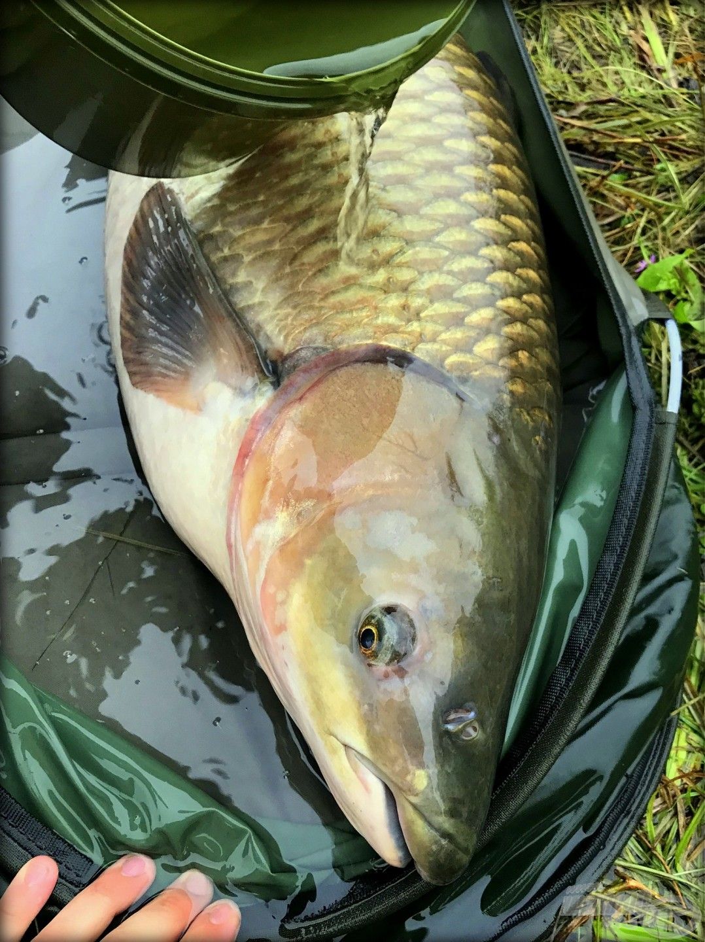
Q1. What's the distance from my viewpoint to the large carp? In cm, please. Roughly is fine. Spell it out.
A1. Forty-six centimetres

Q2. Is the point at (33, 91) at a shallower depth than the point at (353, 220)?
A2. Yes

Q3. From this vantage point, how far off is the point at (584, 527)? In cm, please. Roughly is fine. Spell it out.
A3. Fifty-six centimetres

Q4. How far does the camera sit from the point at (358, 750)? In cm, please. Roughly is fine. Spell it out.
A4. Forty-five centimetres

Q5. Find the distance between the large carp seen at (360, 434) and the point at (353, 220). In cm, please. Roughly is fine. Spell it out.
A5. Nine centimetres

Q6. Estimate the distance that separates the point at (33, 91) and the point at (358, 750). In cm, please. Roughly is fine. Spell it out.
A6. Twenty-six centimetres

